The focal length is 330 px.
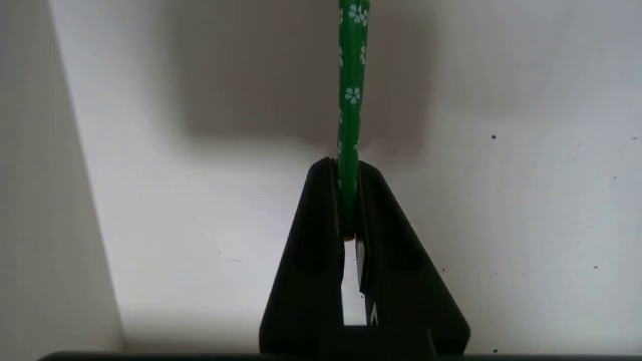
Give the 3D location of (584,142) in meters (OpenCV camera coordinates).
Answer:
(0.113, -0.015, 0.139)

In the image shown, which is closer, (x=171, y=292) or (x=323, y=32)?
(x=323, y=32)

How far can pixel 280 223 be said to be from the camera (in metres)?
0.161

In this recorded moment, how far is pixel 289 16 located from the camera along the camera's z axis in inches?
4.69

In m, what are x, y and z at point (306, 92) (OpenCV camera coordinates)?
(-0.005, -0.035, 0.132)

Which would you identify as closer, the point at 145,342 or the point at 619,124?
the point at 619,124

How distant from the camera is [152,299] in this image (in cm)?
18.4

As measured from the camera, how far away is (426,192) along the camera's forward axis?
0.151 meters

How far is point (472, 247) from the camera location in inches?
6.51

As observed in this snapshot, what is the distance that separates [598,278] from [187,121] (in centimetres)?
22.4

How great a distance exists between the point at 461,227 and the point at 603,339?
0.452 ft

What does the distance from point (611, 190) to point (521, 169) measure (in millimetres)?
45

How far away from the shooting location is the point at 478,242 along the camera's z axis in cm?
16.3

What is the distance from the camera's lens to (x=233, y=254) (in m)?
0.170

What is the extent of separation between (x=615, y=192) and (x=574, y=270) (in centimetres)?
4.9

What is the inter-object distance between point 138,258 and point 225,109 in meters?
0.098

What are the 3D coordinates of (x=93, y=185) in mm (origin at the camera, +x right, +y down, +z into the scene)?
(-106, 3, 153)

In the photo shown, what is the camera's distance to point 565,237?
0.162 m

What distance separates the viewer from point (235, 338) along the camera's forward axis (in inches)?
7.84

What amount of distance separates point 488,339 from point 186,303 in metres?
0.184

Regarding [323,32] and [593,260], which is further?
[593,260]
